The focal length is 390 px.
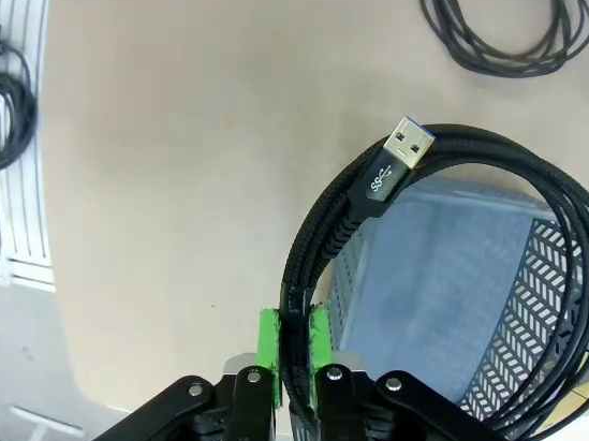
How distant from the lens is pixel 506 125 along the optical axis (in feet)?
1.051

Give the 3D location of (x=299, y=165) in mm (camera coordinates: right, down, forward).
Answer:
(5, -47, 331)

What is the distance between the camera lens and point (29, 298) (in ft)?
3.403

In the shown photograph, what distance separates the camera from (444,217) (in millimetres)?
347

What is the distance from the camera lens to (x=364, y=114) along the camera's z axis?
31.7 cm

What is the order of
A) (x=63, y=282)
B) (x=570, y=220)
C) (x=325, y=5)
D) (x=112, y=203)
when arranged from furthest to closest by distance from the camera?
(x=63, y=282) → (x=112, y=203) → (x=325, y=5) → (x=570, y=220)

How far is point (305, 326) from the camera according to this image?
0.467 ft

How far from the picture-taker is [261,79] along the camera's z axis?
0.305 meters

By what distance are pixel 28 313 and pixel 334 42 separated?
1286 mm

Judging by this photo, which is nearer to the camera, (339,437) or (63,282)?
(339,437)

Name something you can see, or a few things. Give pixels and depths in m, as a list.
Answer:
- silver USB plug (409, 143): 0.114 m

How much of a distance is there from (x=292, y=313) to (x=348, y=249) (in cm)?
16.4

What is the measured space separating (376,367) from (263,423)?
356 mm

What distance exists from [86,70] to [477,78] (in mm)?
351

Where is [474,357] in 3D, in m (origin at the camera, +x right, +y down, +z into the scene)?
(0.214, 0.162, 0.405)

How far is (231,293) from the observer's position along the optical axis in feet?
1.218

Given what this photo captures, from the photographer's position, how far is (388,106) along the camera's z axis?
1.033 ft

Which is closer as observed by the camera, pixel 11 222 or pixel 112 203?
pixel 112 203
